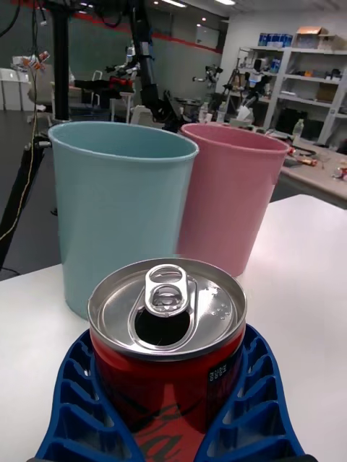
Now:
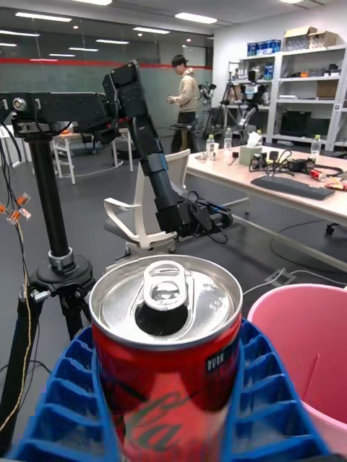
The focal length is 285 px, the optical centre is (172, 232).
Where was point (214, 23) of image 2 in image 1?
[232, 5]
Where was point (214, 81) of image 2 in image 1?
[221, 65]
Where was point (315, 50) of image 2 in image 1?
[322, 51]
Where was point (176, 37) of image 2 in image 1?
[191, 14]
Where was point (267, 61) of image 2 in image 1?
[275, 55]
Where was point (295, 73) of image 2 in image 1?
[300, 71]
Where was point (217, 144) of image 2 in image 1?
[210, 115]
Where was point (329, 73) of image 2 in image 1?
[331, 77]
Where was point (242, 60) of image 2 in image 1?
[252, 49]
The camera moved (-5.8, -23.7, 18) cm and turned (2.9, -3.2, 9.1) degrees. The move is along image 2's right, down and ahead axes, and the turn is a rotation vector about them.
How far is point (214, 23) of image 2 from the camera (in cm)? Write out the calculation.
Match in image 1: (232, 5)
Lens distortion: too large to triangulate
Estimated depth: about 673.1 cm
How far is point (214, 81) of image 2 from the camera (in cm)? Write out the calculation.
Match in image 1: (221, 65)
Lens distortion: small
Without the rotation = (221, 65) rotated by (-2.9, 3.2, -9.1) degrees = (210, 76)
Shift in y = 76 - 81 = -5 px, too small to triangulate
Estimated depth: about 762.4 cm
